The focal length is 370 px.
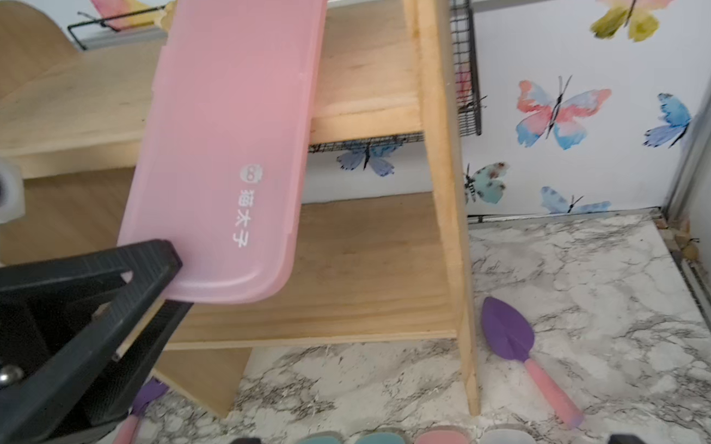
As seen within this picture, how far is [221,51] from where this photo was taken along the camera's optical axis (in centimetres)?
21.8

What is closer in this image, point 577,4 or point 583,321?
point 577,4

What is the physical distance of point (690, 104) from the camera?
19.94 inches

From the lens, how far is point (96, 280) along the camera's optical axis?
0.543 feet

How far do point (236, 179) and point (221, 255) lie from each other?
0.035 metres

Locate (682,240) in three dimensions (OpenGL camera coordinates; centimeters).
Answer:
(60.5, -2.9, -57.8)

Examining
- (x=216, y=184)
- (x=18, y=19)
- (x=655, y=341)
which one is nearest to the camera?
(x=216, y=184)

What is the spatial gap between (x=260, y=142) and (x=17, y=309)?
0.356 ft

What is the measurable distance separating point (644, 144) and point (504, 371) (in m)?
0.440

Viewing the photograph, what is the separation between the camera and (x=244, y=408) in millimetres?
583

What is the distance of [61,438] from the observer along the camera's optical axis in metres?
0.152

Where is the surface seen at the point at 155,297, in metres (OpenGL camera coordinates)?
(-0.080, -0.030, -0.167)

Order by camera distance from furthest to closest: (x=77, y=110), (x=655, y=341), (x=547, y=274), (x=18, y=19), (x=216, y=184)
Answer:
1. (x=547, y=274)
2. (x=655, y=341)
3. (x=18, y=19)
4. (x=77, y=110)
5. (x=216, y=184)

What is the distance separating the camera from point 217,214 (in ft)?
0.602

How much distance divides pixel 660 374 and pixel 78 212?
713mm

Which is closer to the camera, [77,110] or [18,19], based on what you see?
[77,110]

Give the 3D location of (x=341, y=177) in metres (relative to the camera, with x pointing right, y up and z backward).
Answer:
(-0.020, 0.080, -0.741)

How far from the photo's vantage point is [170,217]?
18.8 centimetres

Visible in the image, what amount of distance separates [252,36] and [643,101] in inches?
23.71

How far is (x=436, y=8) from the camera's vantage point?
0.548 feet

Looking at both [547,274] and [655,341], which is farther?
[547,274]

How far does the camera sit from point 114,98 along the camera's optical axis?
31.5 centimetres

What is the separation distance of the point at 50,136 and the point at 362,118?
0.217m
